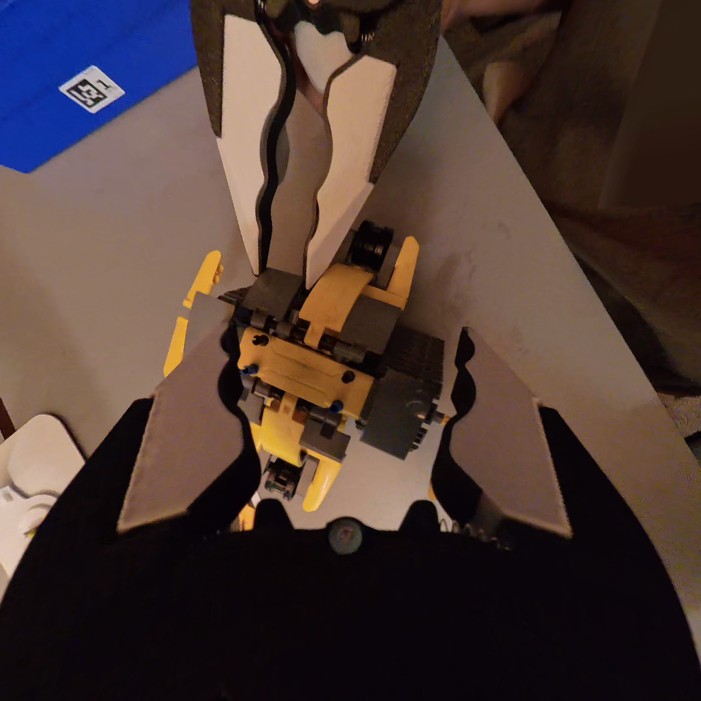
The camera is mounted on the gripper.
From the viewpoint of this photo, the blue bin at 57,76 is two hundred forty-six millimetres away.
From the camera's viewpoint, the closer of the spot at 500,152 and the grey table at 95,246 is the spot at 500,152.
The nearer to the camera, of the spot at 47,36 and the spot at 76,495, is the spot at 76,495.
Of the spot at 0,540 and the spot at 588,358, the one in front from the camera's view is the spot at 588,358.
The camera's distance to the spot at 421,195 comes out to two hundred fifty-six millimetres.
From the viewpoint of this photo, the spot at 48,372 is three hundred twenty-four millimetres away.
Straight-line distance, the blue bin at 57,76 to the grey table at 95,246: one hundred thirty-eight millimetres.
